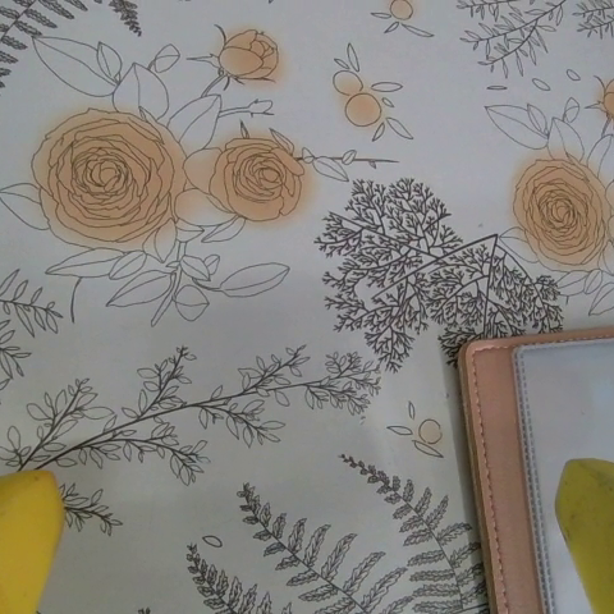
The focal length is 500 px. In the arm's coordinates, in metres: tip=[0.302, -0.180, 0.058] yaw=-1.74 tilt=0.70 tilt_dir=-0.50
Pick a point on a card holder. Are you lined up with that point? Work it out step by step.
Card holder: pixel (610, 393)
Where the gripper would land if lowered vertically: (265, 467)
Offset right in the picture ≈ 0.113 m
Offset up in the picture ≈ 0.018 m
Picture right, in the arm's axes = (cos(yaw), sin(yaw)) = (cos(-1.74), sin(-1.74)) = (-0.168, -0.986)
Picture up, in the arm's axes = (-sin(yaw), cos(yaw)) = (0.986, -0.168)
Move = offset right · picture right + offset up · picture up = 0.113 · (-0.168, -0.986) + 0.018 · (0.986, -0.168) = (-0.001, -0.114) m
Target = tip + move = (0.302, -0.180) + (-0.001, -0.114) = (0.301, -0.294) m
Length of the move = √((-0.001)² + (-0.114)²) = 0.114 m
Lined up (within 0.02 m)? 0.114 ≥ 0.02, so no
